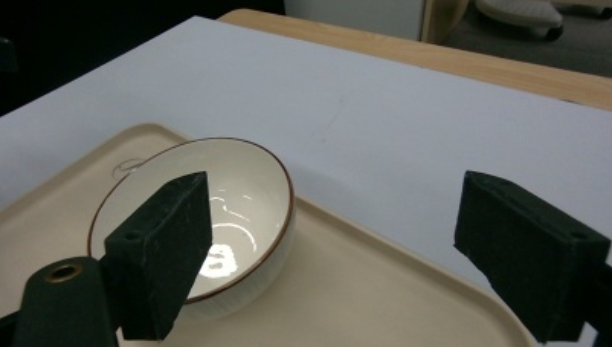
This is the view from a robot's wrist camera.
Any idea how far the point at (527, 162) is from the point at (199, 97) in mm? Roughly is fine. Format: JSON
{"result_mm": 336}
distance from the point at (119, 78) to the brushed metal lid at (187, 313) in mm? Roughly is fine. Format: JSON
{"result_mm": null}
Locate a bowl with one point. Format: JSON
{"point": [244, 193]}
depth check: the point at (14, 121) vs the point at (376, 236), which is farther
Format: JSON
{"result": "point at (14, 121)"}
